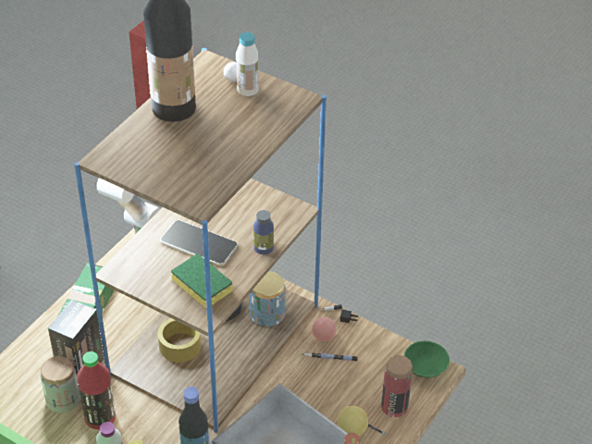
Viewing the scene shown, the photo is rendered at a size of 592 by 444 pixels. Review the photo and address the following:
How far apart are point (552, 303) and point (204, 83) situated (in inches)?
77.42

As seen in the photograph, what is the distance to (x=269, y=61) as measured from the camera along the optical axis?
4.999 metres

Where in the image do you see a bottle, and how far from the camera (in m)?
[264,233], 2.558 m

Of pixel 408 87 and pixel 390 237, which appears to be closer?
pixel 390 237

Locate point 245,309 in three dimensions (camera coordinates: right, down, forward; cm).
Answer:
(-12.0, 20.7, 291.0)

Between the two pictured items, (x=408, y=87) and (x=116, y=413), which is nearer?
(x=116, y=413)

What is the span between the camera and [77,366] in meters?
2.700

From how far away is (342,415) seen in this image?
263.9 cm

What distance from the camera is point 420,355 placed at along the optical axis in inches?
111.26

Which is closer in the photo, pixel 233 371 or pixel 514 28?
pixel 233 371

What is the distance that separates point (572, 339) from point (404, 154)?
3.327ft

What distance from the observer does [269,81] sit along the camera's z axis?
251.5cm

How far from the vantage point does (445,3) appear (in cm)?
530.8

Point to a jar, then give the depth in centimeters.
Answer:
[59,384], 263.3 centimeters

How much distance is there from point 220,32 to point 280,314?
8.222ft

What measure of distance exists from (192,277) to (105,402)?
0.352 m

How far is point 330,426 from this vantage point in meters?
2.614

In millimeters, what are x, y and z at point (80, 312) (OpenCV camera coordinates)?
(-472, 197, 2683)

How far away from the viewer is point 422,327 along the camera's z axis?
400.0cm
